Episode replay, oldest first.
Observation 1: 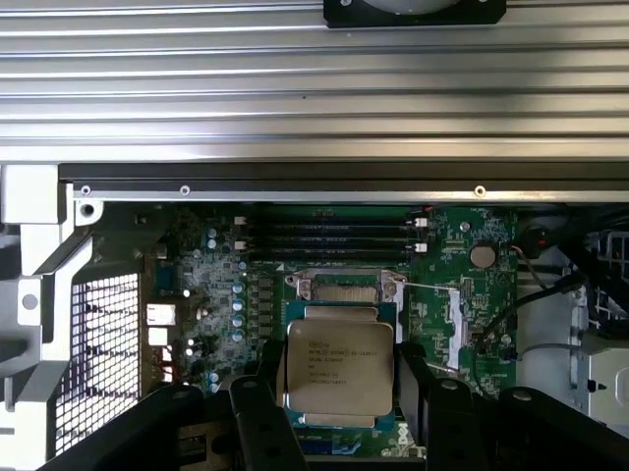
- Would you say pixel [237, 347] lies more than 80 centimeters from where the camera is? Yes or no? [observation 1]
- No.
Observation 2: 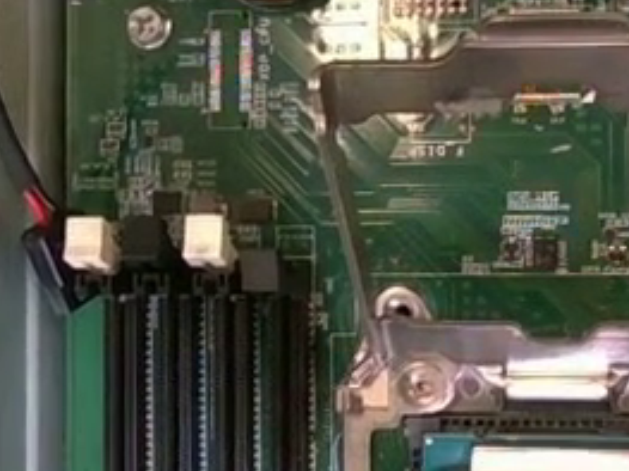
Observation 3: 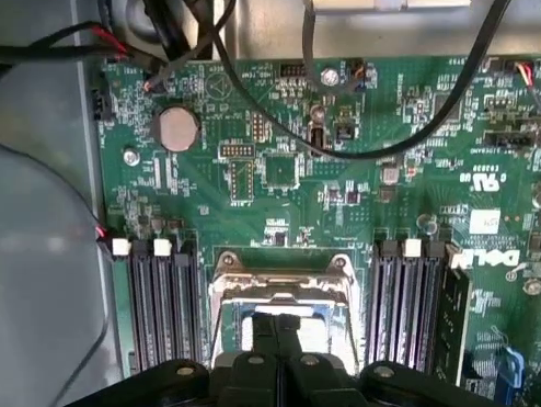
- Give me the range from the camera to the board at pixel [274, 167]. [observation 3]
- About 20.9 centimeters.
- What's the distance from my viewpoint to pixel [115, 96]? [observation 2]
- About 18.3 centimeters.
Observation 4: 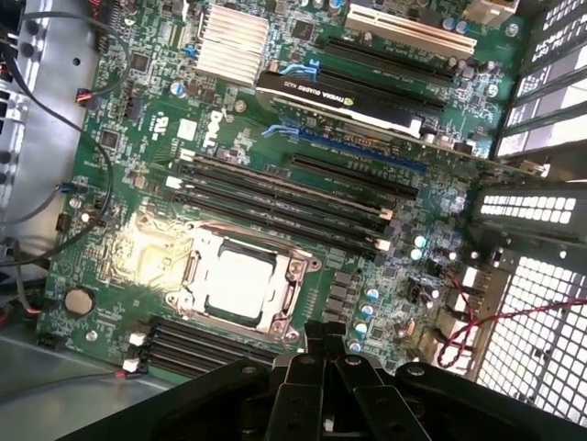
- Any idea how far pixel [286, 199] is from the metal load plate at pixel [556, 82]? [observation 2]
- About 7.2 centimeters.
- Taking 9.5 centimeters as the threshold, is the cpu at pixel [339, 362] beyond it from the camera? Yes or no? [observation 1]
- Yes.
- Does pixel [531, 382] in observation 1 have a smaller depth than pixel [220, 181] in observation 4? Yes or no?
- No.
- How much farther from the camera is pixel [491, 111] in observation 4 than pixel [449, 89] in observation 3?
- 5.4 centimeters.
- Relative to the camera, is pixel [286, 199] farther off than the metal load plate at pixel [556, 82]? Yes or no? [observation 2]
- Yes.
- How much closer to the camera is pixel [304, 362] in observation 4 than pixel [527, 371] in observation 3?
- 10.5 centimeters.
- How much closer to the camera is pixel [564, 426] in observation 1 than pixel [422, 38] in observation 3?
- 12.1 centimeters.
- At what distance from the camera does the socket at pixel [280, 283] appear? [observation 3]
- About 21.9 centimeters.
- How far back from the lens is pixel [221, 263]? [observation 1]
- About 33.7 centimeters.
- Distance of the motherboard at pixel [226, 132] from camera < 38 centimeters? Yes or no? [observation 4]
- Yes.
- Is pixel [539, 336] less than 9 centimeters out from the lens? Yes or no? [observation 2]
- No.
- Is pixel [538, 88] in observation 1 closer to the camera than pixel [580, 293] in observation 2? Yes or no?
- No.
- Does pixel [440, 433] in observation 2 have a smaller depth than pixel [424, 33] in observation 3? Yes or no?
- Yes.
